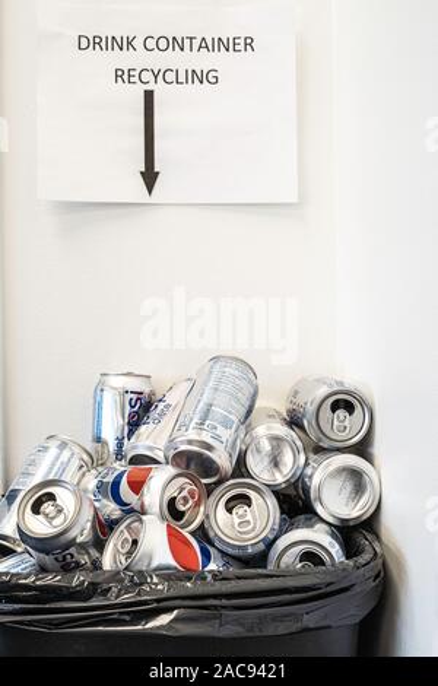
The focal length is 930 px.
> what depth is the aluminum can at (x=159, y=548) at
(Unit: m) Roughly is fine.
0.80m
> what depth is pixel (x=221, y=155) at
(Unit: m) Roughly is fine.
1.04m
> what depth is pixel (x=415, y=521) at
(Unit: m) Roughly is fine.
0.83m
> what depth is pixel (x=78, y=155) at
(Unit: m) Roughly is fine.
1.04m
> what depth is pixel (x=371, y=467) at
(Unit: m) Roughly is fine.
0.91m
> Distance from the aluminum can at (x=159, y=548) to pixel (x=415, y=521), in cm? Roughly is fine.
23cm
